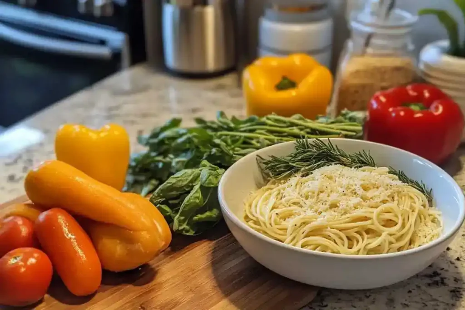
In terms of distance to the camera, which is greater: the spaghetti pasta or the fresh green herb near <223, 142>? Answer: fresh green herb
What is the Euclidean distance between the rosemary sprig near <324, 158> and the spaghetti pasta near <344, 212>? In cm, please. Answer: 7.6
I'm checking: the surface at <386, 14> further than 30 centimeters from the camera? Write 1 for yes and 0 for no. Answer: 1
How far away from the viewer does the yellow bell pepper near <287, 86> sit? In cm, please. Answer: 79.1
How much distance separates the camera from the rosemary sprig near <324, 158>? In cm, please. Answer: 63.6
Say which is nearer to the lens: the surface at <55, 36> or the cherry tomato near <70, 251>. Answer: cherry tomato near <70, 251>
